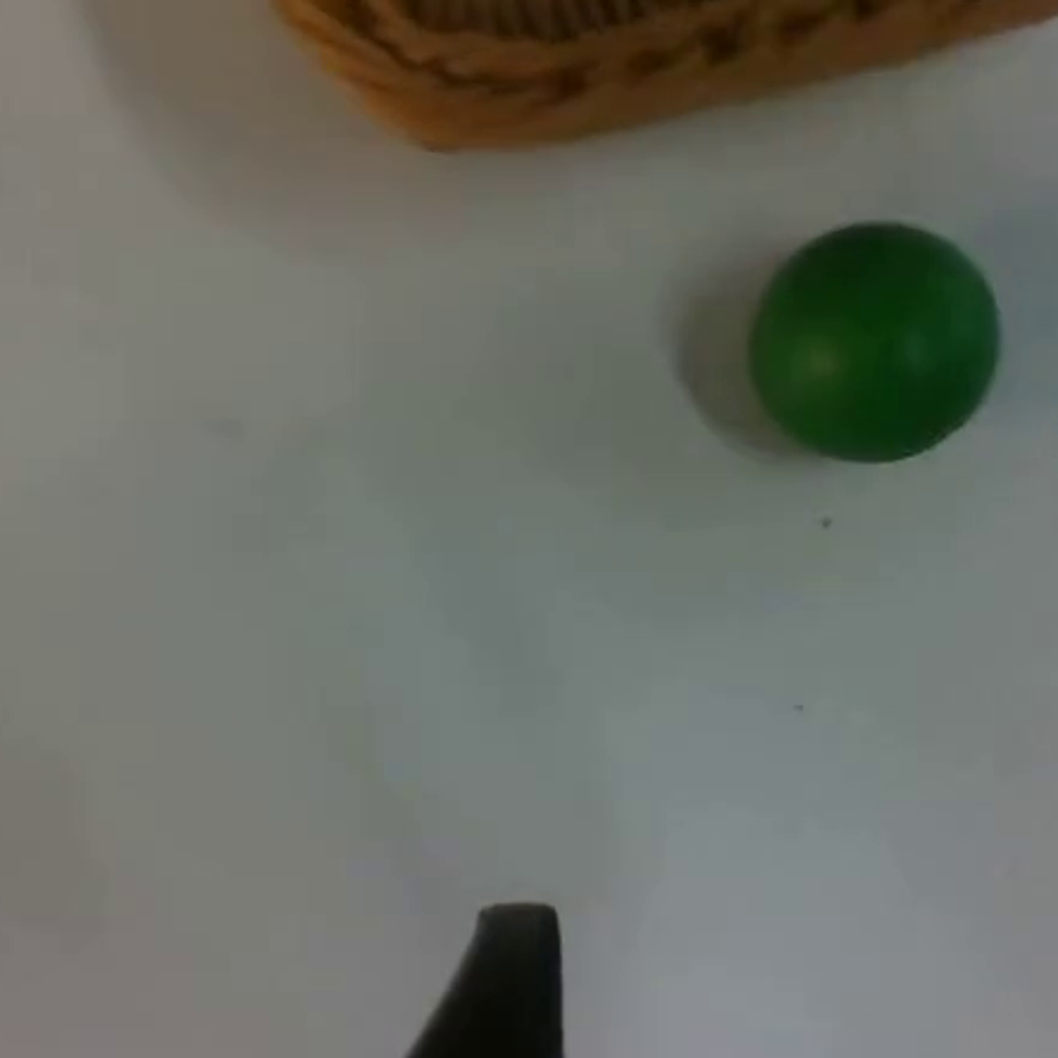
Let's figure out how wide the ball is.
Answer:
4.3 centimetres
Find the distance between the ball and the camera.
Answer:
24.7 centimetres
